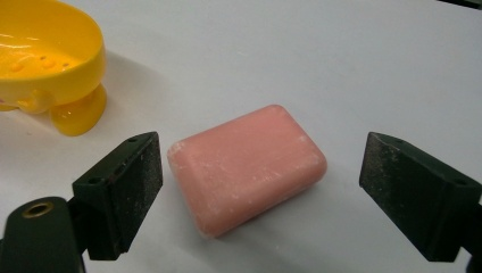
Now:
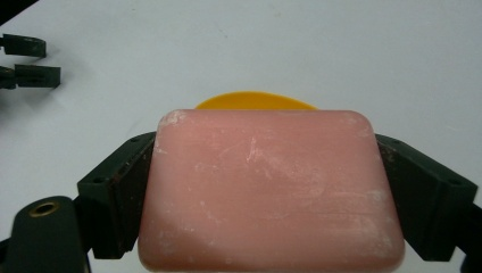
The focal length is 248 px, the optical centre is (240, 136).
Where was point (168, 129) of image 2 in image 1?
moved
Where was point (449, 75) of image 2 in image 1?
[255, 15]
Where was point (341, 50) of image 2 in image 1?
out of view
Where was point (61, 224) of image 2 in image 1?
on the gripper
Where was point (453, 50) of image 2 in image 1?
out of view
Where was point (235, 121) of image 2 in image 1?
moved
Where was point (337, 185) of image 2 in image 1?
moved
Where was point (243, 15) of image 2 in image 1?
out of view
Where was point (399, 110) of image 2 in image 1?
[204, 40]
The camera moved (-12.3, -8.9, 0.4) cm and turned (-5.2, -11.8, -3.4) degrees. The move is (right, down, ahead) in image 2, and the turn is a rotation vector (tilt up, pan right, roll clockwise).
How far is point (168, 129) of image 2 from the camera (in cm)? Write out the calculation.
Same point in image 1: it moved, so can't triangulate
Estimated depth: about 8.4 cm
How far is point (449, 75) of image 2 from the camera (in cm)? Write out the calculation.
Same point in image 1: (255, 15)
Lens distortion: small
Without the rotation = (255, 15) rotated by (5.2, 11.8, 3.4) degrees = (319, -17)
Disparity in x = 319 - 449 = -130 px
Pixels from centre = 319 - 240 = 79 px
Depth = (focal length * move right - pixels from centre * move ahead) / disparity = (248 * (-12.3) - 79 * 0.4) / (-130) = (-3050.4 - 31.6) / (-130) = -3082 / (-130) = 23.7 cm
